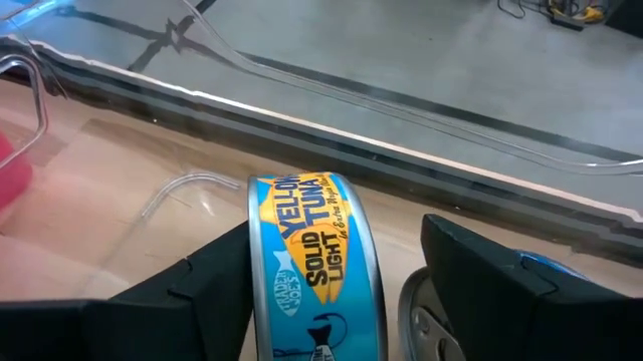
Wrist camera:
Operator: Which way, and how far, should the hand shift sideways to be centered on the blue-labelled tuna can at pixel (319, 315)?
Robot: Looks like 0.4 in left.
